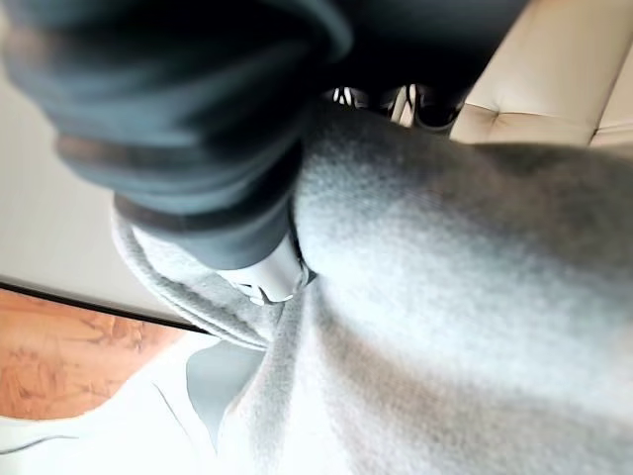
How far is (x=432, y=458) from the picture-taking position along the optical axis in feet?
0.29

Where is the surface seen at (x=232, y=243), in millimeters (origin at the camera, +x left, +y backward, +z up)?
(17, -78, 2)

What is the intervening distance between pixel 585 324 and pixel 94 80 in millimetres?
107

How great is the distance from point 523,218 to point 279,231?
59mm

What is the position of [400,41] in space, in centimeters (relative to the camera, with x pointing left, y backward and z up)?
(-2.0, -6.3, 4.3)

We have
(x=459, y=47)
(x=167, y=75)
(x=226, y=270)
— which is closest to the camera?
(x=167, y=75)

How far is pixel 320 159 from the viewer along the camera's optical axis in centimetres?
7.9

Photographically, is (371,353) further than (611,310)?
Yes

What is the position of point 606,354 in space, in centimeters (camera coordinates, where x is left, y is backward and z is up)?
(-6.9, -6.9, -2.3)

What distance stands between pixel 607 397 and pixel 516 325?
0.075ft

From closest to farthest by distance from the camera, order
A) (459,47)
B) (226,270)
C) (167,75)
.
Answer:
1. (167,75)
2. (459,47)
3. (226,270)

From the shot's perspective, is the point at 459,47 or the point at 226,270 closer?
the point at 459,47

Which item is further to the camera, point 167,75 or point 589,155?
point 589,155

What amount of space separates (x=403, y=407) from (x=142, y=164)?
9.7 centimetres

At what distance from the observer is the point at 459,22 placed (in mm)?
61

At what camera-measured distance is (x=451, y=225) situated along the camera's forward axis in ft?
0.25

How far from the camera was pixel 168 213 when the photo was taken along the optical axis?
0.07 metres

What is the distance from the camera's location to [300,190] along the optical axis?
8.2 centimetres

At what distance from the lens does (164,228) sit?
75 millimetres

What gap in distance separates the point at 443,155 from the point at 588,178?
34mm

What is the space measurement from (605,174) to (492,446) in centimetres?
7.4

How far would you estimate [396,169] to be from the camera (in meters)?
0.08

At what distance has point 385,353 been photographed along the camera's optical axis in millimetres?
98
